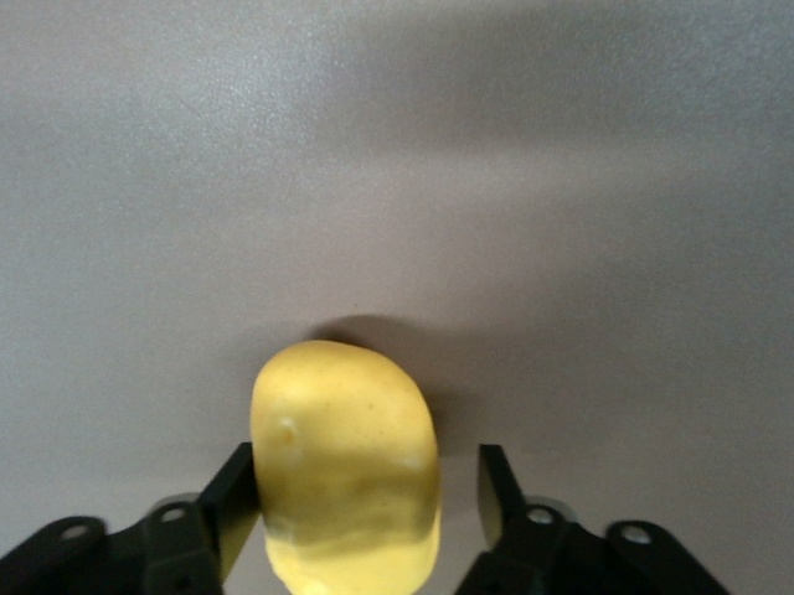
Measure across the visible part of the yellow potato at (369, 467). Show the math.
Physical size ~ 5.1 cm
Edge pixels: (256, 467), (438, 467)
Apparent size = 438 - 256 = 182 px
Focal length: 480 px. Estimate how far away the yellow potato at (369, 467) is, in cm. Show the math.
Depth = focal length * physical size / apparent size = 480 * 5.1 / 182 = 13.5 cm
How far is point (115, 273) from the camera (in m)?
0.153
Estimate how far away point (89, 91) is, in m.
0.132
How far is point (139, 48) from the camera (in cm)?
12.7
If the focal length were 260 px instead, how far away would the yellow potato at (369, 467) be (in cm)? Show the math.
Depth = focal length * physical size / apparent size = 260 * 5.1 / 182 = 7.3 cm
